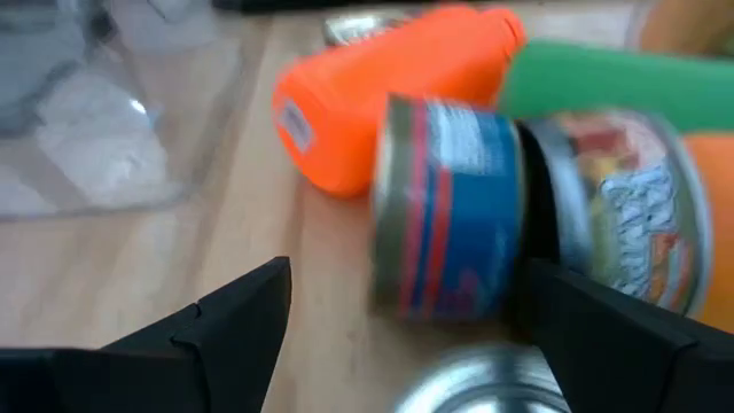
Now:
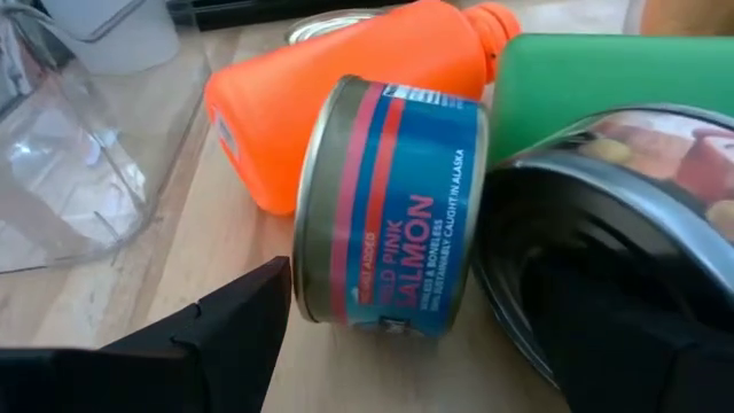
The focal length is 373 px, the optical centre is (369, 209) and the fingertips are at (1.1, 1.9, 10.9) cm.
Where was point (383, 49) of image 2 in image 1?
[419, 49]
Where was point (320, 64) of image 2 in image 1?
[371, 63]
